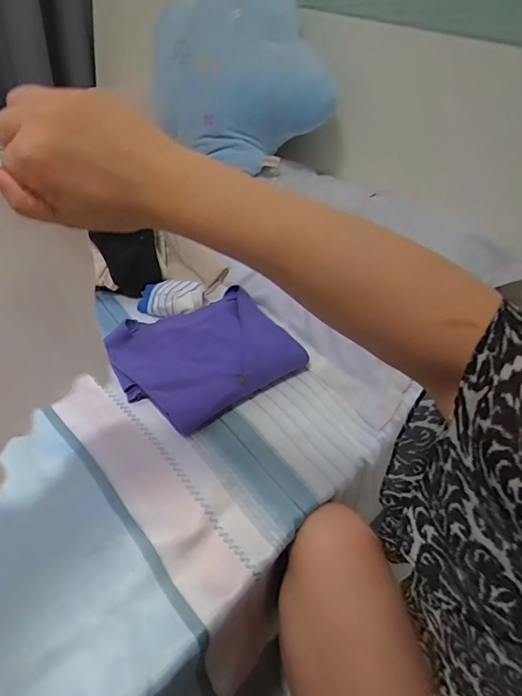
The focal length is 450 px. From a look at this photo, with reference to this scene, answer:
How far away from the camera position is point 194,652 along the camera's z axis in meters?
0.414

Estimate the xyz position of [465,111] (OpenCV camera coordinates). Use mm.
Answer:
(272, -315, 604)

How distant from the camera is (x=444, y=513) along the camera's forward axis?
0.944ft

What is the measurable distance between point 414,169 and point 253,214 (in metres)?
0.644

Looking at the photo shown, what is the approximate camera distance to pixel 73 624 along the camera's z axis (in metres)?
0.413

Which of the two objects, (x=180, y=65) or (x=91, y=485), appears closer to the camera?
(x=91, y=485)

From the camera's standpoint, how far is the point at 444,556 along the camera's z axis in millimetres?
291

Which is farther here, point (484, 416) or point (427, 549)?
point (427, 549)

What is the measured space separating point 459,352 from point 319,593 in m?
0.341

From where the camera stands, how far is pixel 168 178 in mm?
259

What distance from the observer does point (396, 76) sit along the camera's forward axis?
78.0 cm

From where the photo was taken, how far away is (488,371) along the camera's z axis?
0.817ft

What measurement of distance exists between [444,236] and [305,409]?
0.478 m

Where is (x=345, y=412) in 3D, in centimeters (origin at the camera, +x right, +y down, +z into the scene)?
(11.9, 9.1, 63.9)

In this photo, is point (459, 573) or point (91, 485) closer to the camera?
point (459, 573)

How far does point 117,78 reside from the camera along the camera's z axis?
1517mm

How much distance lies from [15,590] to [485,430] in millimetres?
434

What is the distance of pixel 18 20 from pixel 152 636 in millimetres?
1665

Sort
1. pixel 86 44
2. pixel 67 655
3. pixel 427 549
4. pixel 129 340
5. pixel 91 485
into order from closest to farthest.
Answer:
pixel 427 549 < pixel 67 655 < pixel 91 485 < pixel 129 340 < pixel 86 44

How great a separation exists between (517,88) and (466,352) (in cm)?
38.2

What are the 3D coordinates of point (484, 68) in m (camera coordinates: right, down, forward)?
(0.271, -0.338, 0.549)

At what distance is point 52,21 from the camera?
141.4 cm

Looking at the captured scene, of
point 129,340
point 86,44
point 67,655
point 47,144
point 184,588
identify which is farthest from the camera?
point 86,44
